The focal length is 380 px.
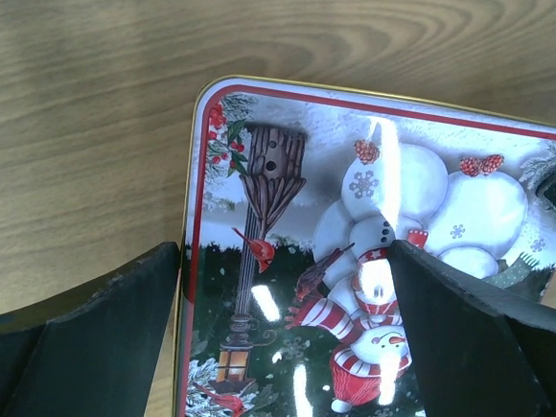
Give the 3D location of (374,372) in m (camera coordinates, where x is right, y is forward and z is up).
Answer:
(0.043, 0.167, -0.073)

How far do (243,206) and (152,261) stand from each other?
36 mm

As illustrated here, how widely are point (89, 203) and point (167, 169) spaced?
0.135 ft

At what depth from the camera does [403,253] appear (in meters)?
0.133

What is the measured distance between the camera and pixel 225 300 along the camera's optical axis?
0.474 ft

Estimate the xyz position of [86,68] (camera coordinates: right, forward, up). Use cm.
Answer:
(-8.5, 16.5, 6.2)

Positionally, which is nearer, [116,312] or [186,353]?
[116,312]

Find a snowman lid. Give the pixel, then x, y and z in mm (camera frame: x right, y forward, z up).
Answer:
[382, 221], at (41, 145, -5)

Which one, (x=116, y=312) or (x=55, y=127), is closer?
(x=116, y=312)

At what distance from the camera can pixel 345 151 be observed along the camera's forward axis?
5.27 inches

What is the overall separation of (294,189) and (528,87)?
0.174m

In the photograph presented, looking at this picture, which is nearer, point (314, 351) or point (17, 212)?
point (314, 351)

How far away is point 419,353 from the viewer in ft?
0.384

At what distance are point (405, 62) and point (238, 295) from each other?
146 millimetres

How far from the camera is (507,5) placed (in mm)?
195

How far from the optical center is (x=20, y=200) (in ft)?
0.583

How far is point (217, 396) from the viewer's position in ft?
0.517

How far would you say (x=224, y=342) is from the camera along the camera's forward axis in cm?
15.0
